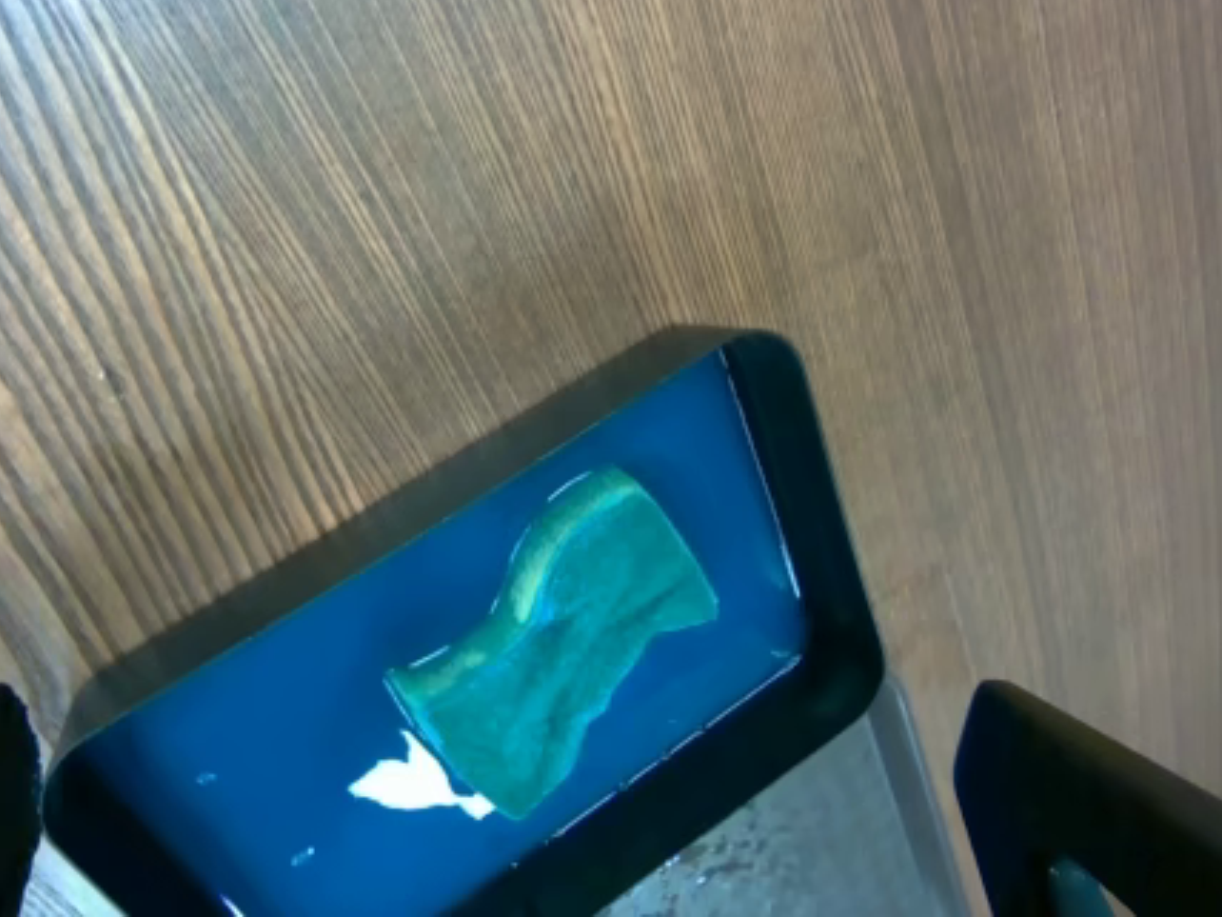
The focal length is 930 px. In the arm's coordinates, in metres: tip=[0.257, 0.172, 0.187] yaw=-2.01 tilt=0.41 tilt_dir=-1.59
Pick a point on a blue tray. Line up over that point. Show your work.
Blue tray: at (812, 635)
Going straight down, the gripper lands at: (242, 333)
Offset right in the image ≈ 0.225 m
Offset up in the image ≈ -0.146 m
Image right, in the arm's axes = (cos(yaw), sin(yaw)) = (cos(-2.01), sin(-2.01)) = (-0.425, -0.905)
Image up, in the arm's axes = (-sin(yaw), cos(yaw)) = (0.905, -0.425)
Move = offset right · image right + offset up · image up = 0.225 · (-0.425, -0.905) + (-0.146) · (0.905, -0.425) = (-0.228, -0.142) m
Target = tip + move = (0.257, 0.172) + (-0.228, -0.142) = (0.029, 0.030) m
Distance to move = √((-0.228)² + (-0.142)²) = 0.269 m
Lined up already (within 0.02 m)? 0.269 ≥ 0.02, so no
